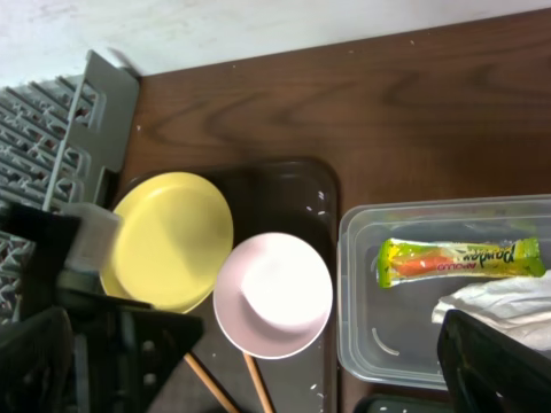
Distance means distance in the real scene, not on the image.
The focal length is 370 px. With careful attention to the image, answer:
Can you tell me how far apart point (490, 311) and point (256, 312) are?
21.9cm

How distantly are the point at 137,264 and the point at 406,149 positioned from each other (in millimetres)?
351

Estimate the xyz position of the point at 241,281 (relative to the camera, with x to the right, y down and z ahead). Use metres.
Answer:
(-0.038, 0.082, 0.404)

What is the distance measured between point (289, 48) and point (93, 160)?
30.7 centimetres

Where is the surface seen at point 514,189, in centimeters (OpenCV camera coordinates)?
(23.2, -1.6, 37.6)

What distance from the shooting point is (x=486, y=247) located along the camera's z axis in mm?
357

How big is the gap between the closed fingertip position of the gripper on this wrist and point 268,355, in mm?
275

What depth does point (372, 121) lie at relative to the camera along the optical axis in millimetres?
445

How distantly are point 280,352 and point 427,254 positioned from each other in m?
0.166

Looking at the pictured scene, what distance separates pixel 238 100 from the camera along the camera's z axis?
0.513 m

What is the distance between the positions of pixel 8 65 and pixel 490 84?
0.687 meters

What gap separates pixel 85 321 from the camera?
0.659 ft

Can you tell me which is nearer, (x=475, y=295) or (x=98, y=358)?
(x=98, y=358)

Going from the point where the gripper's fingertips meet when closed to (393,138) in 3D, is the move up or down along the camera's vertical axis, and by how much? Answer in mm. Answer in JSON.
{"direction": "up", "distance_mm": 112}

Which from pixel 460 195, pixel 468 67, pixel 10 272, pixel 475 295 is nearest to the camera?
pixel 475 295

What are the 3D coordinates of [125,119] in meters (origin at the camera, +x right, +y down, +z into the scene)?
(-0.225, -0.130, 0.544)

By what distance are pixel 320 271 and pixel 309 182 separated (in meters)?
0.116

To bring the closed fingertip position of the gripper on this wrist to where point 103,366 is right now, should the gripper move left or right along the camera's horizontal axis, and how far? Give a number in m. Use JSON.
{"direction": "left", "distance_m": 0.089}

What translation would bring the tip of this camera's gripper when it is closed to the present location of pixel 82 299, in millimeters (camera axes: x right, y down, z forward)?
(-111, 22, 123)

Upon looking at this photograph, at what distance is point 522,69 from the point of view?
0.415m

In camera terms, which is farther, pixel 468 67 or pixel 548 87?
pixel 468 67

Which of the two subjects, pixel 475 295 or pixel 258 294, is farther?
pixel 258 294

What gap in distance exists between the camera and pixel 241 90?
0.517 meters

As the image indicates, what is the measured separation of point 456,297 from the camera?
1.129 feet

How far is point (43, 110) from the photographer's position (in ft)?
1.932

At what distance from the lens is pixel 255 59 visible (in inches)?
20.79

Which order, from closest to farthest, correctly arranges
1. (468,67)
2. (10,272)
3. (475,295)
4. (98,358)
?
(98,358) → (475,295) → (468,67) → (10,272)
